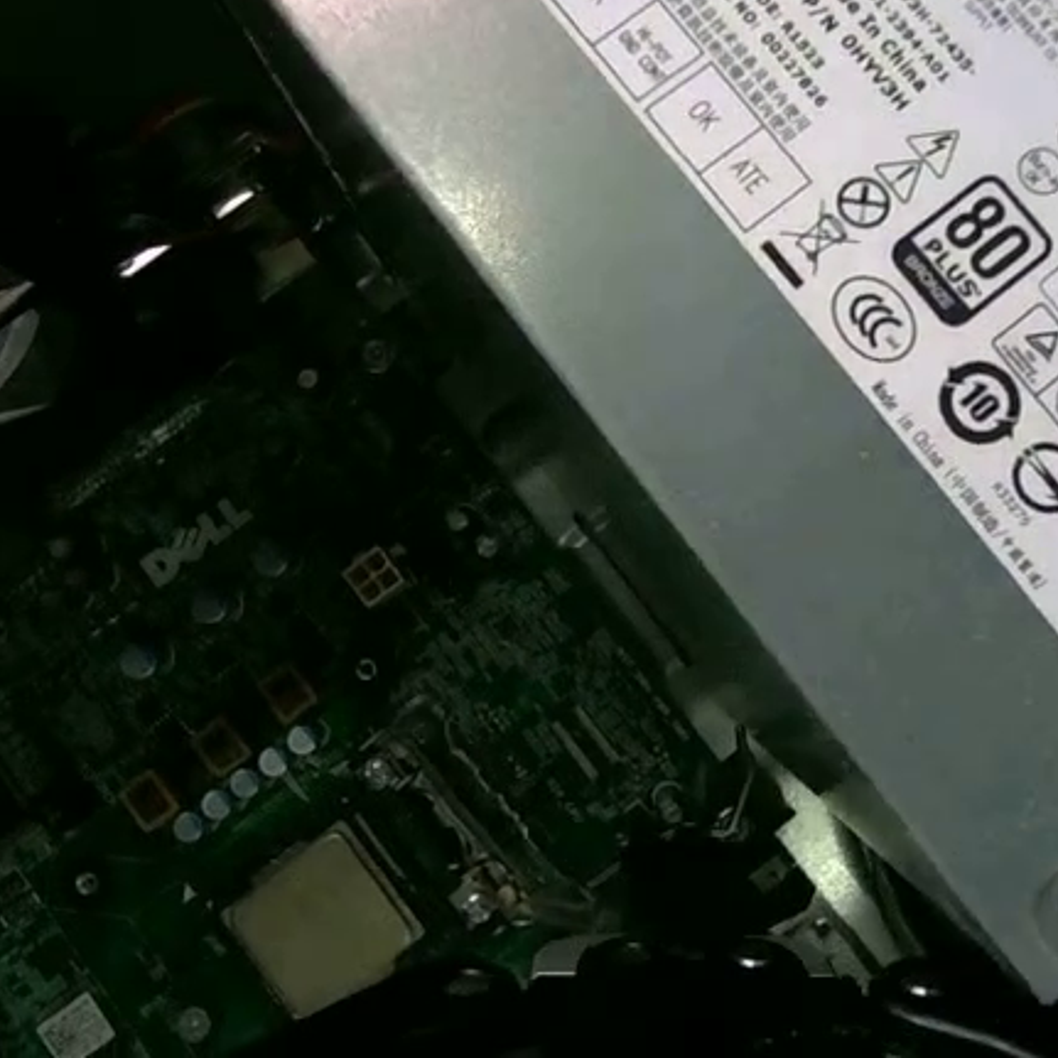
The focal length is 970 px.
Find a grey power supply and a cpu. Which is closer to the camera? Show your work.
Grey power supply: pixel (926, 249), depth ≈ 8.2 cm
Cpu: pixel (322, 914), depth ≈ 20.5 cm
Compare the depths: 8.2 < 20.5
Closer to the camera: grey power supply
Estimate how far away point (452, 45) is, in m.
0.083
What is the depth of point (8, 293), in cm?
13.5
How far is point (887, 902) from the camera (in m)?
0.210
